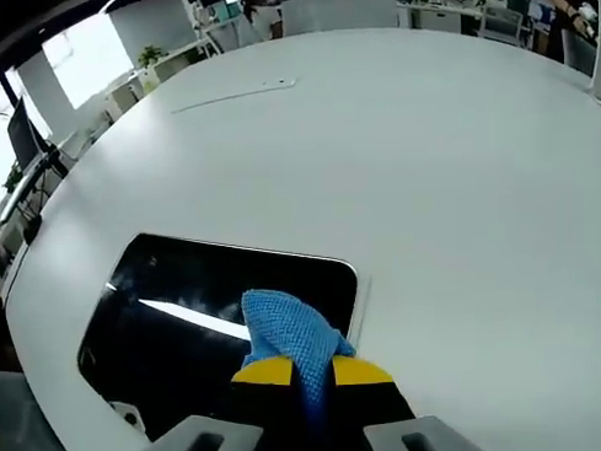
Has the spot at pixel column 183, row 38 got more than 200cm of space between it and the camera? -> yes
